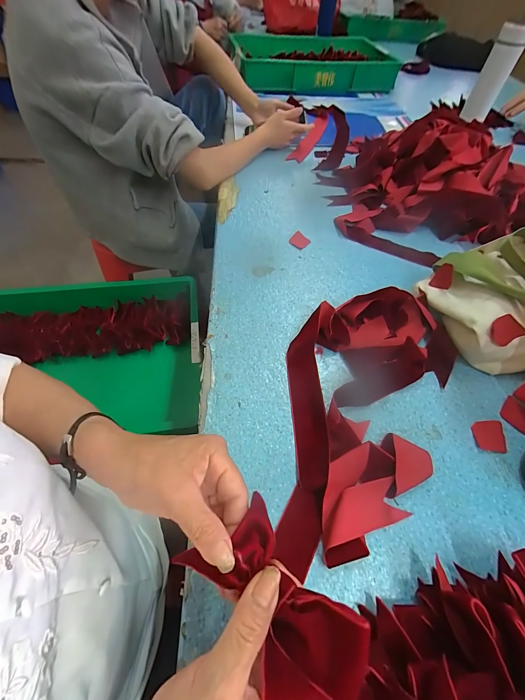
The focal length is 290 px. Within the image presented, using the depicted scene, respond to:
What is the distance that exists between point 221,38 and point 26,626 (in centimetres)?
191.7

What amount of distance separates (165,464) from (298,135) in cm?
80.9

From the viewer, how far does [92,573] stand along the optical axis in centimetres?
22.0

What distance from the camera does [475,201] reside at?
1.580 feet

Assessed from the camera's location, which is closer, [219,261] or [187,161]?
[219,261]

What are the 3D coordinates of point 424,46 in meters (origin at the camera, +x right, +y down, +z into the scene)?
(0.716, -1.343, 1.262)

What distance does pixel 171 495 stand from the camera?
7.36 inches

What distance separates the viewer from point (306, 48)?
99.0 cm

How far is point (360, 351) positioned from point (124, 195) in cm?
64.3

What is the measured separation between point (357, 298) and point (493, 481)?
0.818 ft

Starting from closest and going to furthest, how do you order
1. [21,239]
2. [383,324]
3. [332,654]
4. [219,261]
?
[332,654], [383,324], [219,261], [21,239]

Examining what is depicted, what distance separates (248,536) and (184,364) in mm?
489

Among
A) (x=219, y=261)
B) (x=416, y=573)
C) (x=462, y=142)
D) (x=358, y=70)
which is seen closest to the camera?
(x=416, y=573)

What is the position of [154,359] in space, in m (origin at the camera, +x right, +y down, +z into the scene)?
(-0.245, 0.022, 0.649)

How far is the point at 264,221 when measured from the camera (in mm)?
541

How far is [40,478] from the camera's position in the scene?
199mm

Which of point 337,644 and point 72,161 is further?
point 72,161

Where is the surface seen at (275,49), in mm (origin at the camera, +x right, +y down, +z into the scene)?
(47, -1082, 1025)

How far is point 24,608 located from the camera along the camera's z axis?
0.162 m

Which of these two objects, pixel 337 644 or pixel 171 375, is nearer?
pixel 337 644

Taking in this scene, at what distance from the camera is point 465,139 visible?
556 millimetres

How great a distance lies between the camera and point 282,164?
676 millimetres

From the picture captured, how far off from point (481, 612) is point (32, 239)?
6.891 feet
